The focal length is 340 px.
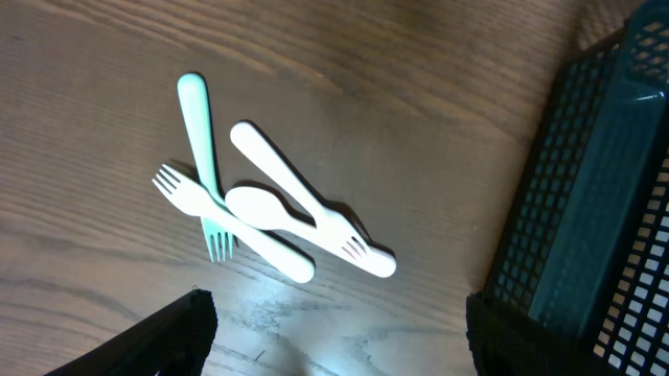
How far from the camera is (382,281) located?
31.0 centimetres

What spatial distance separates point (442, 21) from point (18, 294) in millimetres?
448

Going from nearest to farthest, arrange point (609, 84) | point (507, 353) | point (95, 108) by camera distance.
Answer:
1. point (507, 353)
2. point (609, 84)
3. point (95, 108)

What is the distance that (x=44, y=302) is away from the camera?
30.3 centimetres

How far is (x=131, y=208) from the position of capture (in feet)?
0.979

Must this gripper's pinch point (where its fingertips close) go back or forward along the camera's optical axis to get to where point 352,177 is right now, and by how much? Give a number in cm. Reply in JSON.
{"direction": "forward", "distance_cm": 20.6}

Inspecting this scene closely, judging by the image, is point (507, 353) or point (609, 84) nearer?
point (507, 353)

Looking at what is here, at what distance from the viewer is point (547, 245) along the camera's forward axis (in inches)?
9.33

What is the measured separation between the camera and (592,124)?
22.4 cm

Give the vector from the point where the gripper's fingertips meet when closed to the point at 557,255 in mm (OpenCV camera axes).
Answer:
(149, 11, 131)

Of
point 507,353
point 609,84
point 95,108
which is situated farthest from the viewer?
point 95,108

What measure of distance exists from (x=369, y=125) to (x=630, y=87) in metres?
0.231

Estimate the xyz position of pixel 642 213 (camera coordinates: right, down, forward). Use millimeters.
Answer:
(266, 22, 292)

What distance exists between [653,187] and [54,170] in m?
0.520

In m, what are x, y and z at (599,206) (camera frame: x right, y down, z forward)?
(0.236, 0.016, 0.302)

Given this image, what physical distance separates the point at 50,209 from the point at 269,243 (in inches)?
7.72

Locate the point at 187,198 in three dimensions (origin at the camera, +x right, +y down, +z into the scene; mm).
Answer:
(-125, 9, 283)

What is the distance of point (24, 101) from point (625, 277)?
53.8cm

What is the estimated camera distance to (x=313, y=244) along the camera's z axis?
1.000 ft

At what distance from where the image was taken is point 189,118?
287mm

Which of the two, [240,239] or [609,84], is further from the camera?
[240,239]

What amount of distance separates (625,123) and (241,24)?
1.136ft

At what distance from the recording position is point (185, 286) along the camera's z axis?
1.002ft

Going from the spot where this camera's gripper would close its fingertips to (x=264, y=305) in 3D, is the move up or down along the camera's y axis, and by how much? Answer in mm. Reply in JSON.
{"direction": "down", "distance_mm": 73}

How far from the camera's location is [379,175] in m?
0.302

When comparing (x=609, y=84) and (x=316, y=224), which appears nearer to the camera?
(x=609, y=84)

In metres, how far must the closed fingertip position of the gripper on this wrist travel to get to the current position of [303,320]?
0.234
